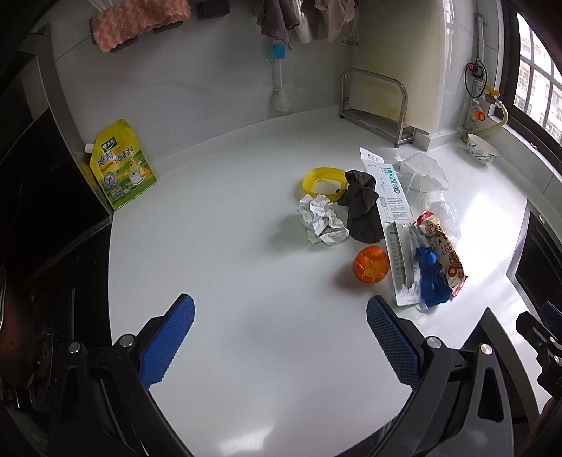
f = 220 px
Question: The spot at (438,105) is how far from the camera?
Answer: 11.7 inches

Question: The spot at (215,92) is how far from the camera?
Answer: 15.1 inches

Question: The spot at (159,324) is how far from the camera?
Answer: 3.0 inches

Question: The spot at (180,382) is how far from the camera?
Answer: 7.1 inches

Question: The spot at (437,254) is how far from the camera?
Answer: 8.9 inches

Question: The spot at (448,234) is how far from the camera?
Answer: 9.3 inches

